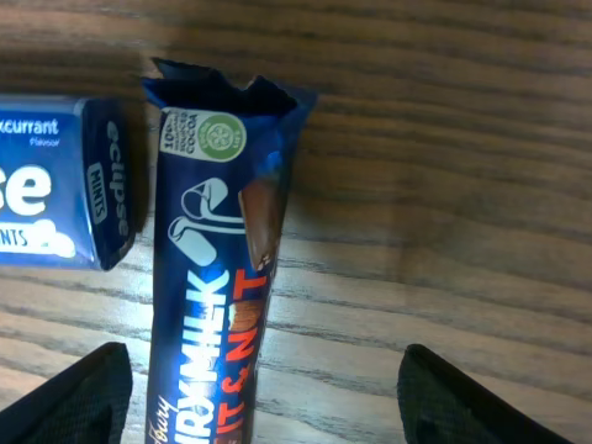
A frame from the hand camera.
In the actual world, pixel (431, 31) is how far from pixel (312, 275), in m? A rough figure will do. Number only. 0.07
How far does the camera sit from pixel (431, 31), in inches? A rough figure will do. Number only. 4
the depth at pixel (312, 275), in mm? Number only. 114
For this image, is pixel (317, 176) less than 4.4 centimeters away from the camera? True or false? false
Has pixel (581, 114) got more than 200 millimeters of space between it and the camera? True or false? false
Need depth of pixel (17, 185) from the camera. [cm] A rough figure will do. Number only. 8
